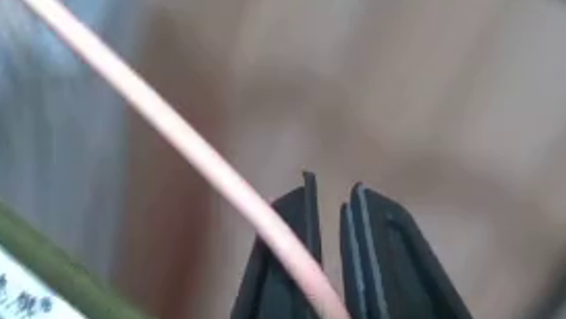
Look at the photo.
In terms of distance to the camera, between point (355,32) and point (502,305) the larger belongs to point (502,305).
Measured point to point, point (249,15) and point (517,195) are 0.328 meters apart.
Seen from the camera, point (312,42) lies at a depth of 0.666 meters.
Relative to the camera, point (517,195) sits at a depth of 0.703 meters.
The camera is separated from point (496,123) by 0.668 meters.
The camera's distance to point (249,15) comes out to 0.664 meters.
The camera sees point (500,259) at a depth of 0.744 meters.
